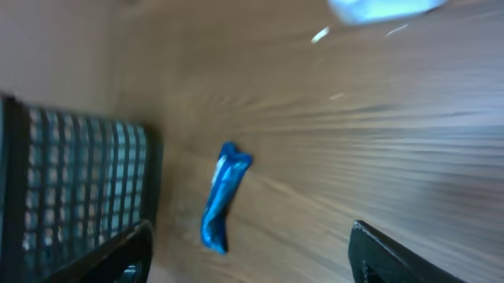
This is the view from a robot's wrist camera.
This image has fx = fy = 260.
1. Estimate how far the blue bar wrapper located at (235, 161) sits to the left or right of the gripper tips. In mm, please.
25 mm left
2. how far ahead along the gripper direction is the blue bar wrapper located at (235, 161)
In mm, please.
272 mm
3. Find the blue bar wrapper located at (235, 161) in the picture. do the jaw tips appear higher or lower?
lower
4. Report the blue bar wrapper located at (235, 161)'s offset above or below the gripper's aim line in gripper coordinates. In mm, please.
121 mm down
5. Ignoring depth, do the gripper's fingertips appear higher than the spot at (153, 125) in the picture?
no
